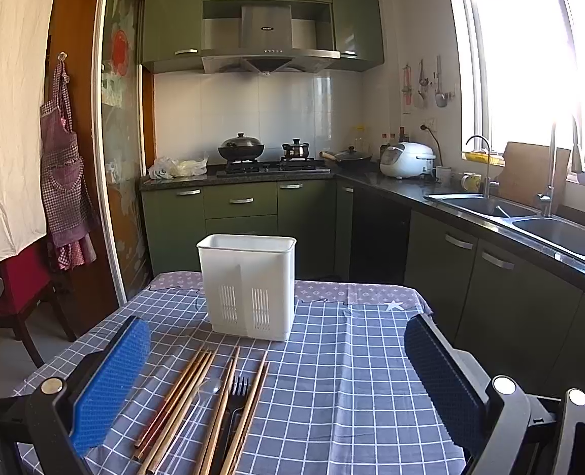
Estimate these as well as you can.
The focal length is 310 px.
Input: How much more remote from the camera is the double sink at (530, 216) than point (257, 339)? (Unit: cm)
Output: The depth gap between point (257, 339) and the farther double sink at (530, 216) is 40.7 cm.
Input: Can you tell how far point (283, 252) is from the camera? (Unit: cm)
Output: Looking through the camera, point (283, 252) is about 42.8 cm away.
Input: How long would a straight line from the double sink at (530, 216) to point (295, 69) be? (Unit: cm)
Output: Going straight from the double sink at (530, 216) to point (295, 69) covers 196.9 cm.
Input: i need the depth for point (331, 399)
(Unit: cm)
Output: In camera coordinates, point (331, 399) has a depth of 35.8 cm.
Input: Please tell me the depth of point (318, 29) as seen from the camera. (Unit: cm)
Output: Looking through the camera, point (318, 29) is about 210.2 cm away.
Input: Does point (538, 246) lie beyond 28 cm of the camera?
Output: Yes
Input: how far is it point (331, 399) to point (291, 38)
(Unit: cm)
Output: The real-world distance between point (331, 399) and point (291, 38) is approximately 223.7 cm.
Input: I need to know: is point (295, 69) over 99 cm from the camera?
Output: Yes
